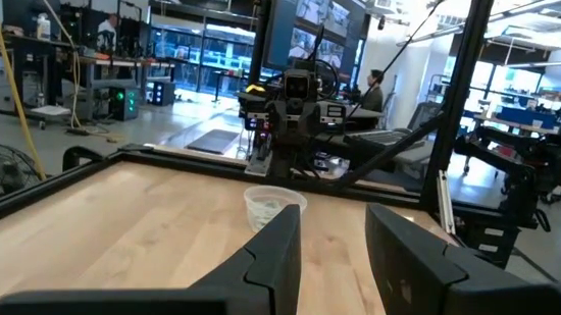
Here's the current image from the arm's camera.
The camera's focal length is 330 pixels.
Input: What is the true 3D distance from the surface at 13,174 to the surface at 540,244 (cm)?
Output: Roughly 355.1 cm.
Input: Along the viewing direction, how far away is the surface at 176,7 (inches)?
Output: 195.9 in, roughly.
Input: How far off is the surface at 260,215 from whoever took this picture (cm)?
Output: The surface at 260,215 sits about 50.8 cm away.
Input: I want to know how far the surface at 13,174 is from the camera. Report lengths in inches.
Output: The camera is 60.2 in from the surface at 13,174.
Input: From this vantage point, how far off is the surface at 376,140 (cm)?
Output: Somewhere near 101.5 cm.
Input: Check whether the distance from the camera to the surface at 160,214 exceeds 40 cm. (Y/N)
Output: Y
